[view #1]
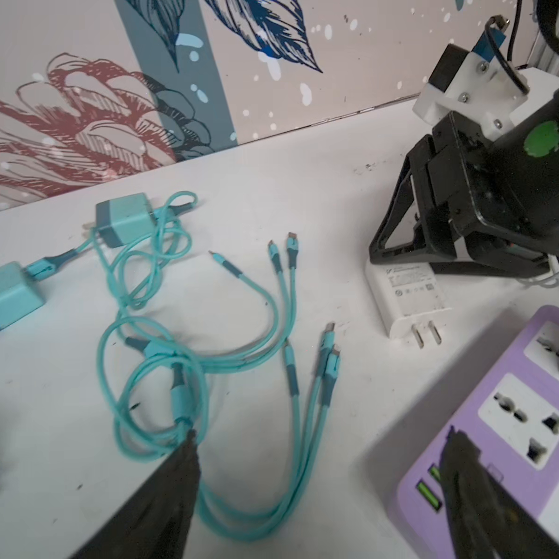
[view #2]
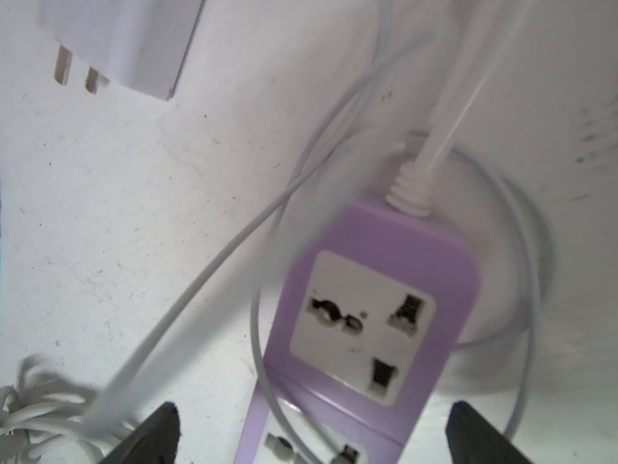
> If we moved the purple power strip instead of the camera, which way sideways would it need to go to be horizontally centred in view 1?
left
